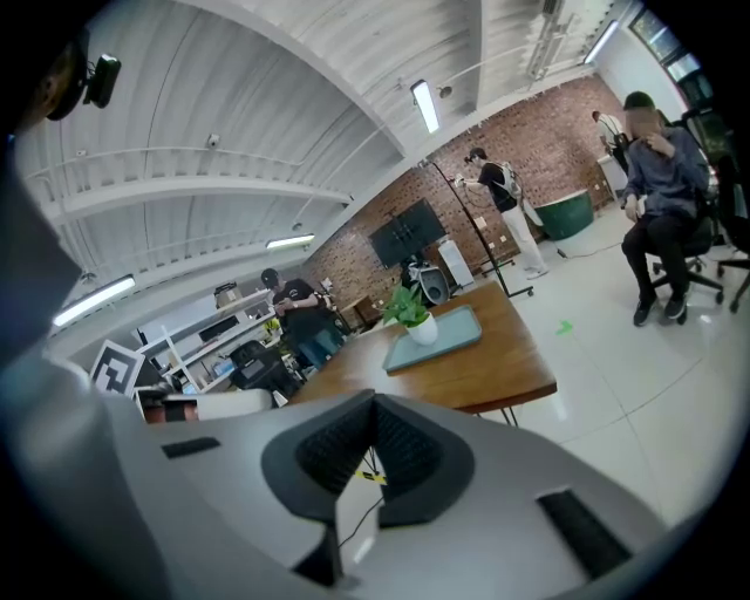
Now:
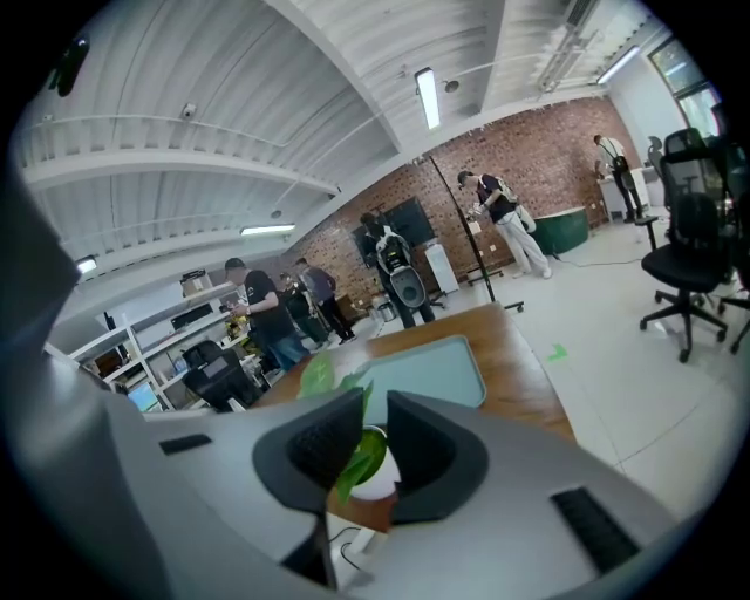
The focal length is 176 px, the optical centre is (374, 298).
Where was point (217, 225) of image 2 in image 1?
[243, 241]
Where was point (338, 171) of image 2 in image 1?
[350, 182]
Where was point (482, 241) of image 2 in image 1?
[492, 234]
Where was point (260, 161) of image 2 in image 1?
[280, 179]
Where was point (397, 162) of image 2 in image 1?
[404, 167]
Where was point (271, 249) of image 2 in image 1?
[293, 258]
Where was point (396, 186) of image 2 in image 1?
[405, 190]
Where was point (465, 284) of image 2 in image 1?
[480, 276]
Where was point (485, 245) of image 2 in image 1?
[496, 237]
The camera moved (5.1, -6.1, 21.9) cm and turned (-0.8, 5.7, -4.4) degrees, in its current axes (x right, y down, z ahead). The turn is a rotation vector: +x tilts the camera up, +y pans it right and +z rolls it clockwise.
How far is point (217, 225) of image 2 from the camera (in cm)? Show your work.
In image 1: (243, 241)
Lens distortion: too large to triangulate
Depth by eye ≈ 234.5 cm
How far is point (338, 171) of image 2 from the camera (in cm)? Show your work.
In image 1: (350, 182)
Lens distortion: too large to triangulate
Depth by eye ≈ 290.6 cm
